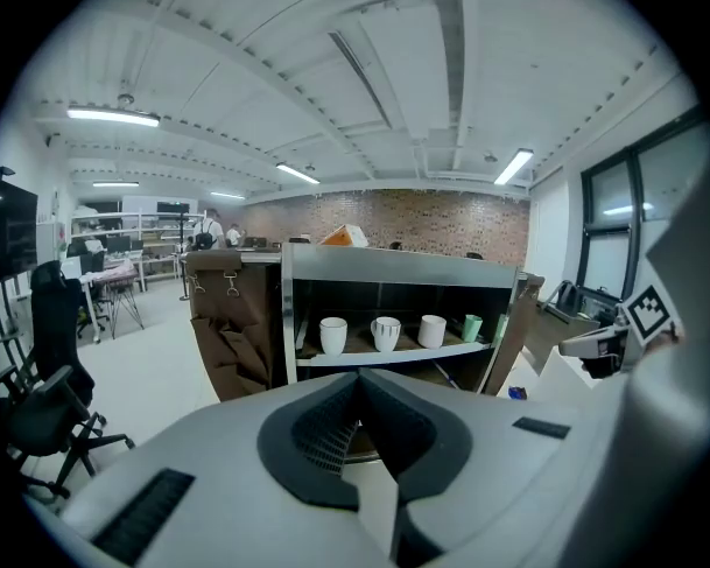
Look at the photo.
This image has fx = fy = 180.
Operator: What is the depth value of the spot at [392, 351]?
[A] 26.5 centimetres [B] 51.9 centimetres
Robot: [B] 51.9 centimetres
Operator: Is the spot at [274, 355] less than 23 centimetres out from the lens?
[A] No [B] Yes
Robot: [A] No
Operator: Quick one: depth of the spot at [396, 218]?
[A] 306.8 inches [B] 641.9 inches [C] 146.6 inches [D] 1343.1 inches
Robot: [C] 146.6 inches
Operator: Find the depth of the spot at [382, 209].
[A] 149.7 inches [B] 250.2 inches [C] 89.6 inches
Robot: [A] 149.7 inches
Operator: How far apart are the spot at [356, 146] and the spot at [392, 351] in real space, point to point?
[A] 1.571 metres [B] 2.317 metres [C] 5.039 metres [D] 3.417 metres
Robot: [D] 3.417 metres
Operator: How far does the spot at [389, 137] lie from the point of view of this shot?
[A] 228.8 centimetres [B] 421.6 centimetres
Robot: [A] 228.8 centimetres
